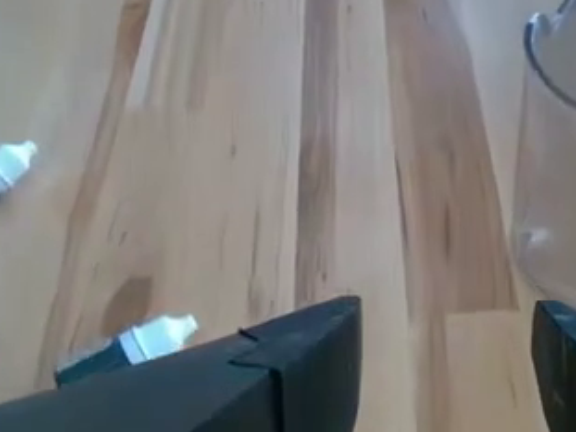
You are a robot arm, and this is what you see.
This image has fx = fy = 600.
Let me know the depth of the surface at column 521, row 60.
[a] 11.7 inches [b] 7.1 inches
a
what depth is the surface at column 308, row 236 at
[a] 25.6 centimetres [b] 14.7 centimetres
a
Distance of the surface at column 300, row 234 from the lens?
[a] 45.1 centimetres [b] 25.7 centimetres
b
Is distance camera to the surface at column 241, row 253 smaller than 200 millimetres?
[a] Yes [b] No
b
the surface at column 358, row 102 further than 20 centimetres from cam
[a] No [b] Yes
b
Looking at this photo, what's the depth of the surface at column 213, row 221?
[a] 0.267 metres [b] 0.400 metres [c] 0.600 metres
a
